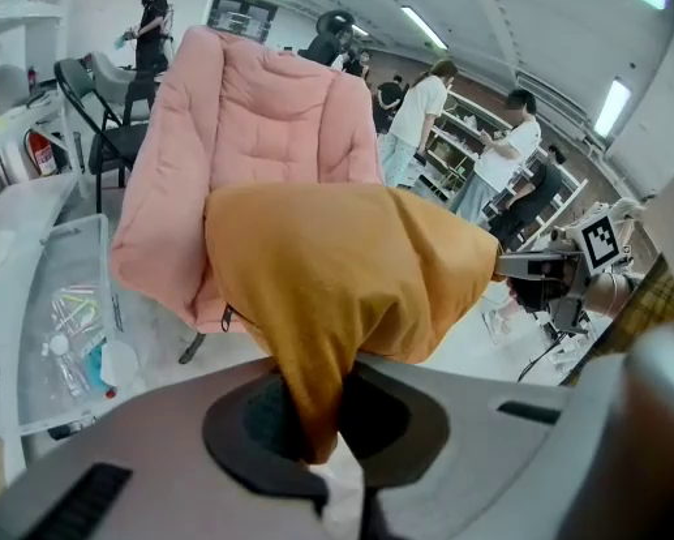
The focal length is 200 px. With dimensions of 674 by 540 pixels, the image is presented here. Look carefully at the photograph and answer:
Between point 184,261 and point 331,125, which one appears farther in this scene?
point 331,125

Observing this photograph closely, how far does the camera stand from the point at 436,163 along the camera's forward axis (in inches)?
144.99

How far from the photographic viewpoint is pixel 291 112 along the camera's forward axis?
1.716 feet

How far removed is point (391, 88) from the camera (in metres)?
3.23

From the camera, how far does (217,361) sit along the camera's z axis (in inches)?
23.86

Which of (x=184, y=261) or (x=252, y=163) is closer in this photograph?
(x=184, y=261)

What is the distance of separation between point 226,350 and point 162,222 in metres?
0.59

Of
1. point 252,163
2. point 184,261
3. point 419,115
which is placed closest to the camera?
point 184,261

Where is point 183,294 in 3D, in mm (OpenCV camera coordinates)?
(-243, 42, 260)

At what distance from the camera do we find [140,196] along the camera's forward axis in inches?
7.50

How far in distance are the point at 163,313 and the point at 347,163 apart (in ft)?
2.87

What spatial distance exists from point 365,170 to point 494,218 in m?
3.41

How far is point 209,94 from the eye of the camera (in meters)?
0.34

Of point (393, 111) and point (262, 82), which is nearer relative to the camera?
point (262, 82)

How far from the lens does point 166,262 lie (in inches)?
8.66

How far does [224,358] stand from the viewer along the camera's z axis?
0.63 m

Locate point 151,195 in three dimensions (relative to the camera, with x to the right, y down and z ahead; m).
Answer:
(-0.271, -0.108, 0.205)

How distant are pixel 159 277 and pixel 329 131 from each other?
0.65m

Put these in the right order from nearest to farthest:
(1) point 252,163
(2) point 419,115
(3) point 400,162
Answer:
1. (1) point 252,163
2. (2) point 419,115
3. (3) point 400,162

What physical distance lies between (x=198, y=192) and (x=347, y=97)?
605mm

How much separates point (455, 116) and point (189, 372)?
5340mm

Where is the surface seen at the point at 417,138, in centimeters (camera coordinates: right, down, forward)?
(78.4, -121.4, 157.3)

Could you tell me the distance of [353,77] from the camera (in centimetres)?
55.2
